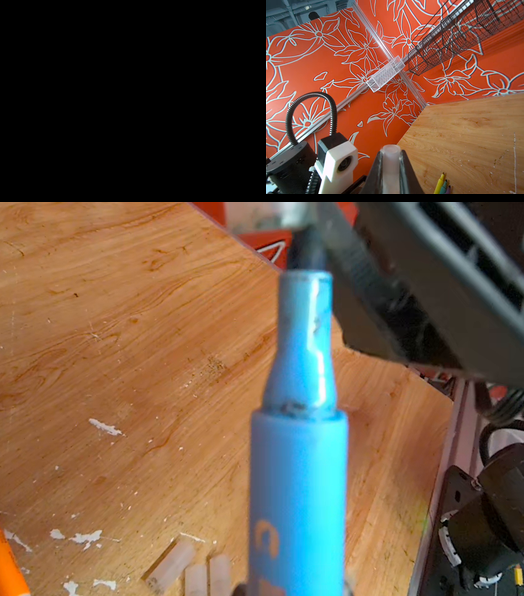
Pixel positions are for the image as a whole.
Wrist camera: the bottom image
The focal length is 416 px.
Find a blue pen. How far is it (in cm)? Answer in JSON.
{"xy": [295, 557], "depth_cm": 5.9}
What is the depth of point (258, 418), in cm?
6.1
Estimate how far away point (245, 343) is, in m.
0.50
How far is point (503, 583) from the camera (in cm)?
42.0
